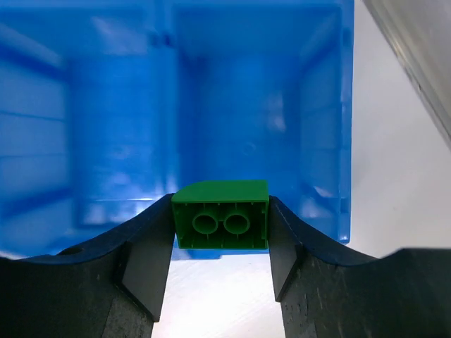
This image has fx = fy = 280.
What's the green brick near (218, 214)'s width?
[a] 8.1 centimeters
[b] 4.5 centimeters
[b] 4.5 centimeters
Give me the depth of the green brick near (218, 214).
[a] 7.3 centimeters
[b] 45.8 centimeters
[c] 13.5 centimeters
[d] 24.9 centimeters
[c] 13.5 centimeters
